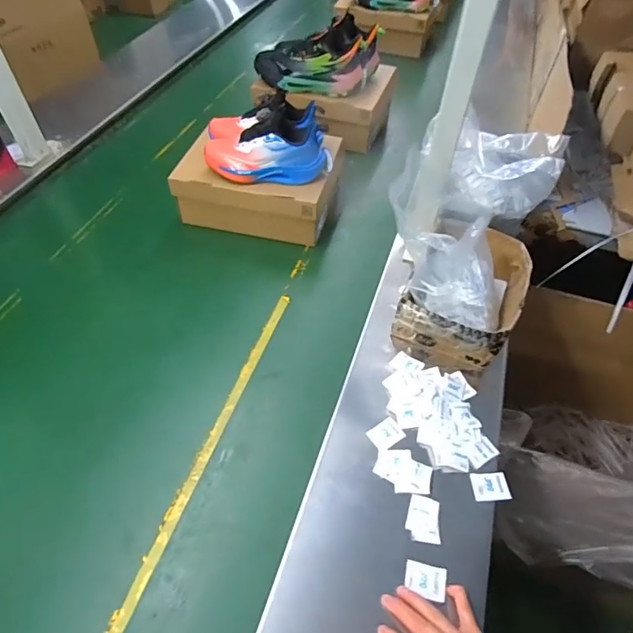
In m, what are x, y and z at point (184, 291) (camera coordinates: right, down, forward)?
(-0.286, -0.054, 0.973)

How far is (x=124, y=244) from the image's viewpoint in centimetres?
94.5

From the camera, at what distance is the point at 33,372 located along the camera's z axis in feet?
2.548

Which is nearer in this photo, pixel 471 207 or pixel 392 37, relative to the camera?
pixel 471 207

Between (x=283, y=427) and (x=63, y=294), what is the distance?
20.56 inches

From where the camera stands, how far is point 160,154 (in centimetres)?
108.4

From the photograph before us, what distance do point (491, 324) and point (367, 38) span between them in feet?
2.467

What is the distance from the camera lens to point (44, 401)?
0.765m

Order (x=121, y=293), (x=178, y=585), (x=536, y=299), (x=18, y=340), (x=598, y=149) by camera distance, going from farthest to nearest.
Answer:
1. (x=536, y=299)
2. (x=598, y=149)
3. (x=121, y=293)
4. (x=18, y=340)
5. (x=178, y=585)

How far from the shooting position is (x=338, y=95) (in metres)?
1.093

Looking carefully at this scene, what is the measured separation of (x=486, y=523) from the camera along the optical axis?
22.52 inches

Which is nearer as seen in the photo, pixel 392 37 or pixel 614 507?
pixel 614 507

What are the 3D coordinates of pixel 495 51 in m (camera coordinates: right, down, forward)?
(0.973, -1.437, 2.432)

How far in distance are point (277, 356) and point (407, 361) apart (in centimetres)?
21.6

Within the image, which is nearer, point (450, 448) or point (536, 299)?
point (450, 448)

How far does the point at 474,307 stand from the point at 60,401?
724 mm

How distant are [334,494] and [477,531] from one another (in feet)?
0.608

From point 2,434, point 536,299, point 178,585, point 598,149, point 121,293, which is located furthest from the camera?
point 536,299

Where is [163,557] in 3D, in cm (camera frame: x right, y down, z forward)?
(-19.1, 30.1, 55.8)

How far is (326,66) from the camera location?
1042 mm

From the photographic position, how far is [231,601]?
21.61 inches

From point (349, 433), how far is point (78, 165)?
935 millimetres

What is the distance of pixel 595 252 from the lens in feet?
3.077
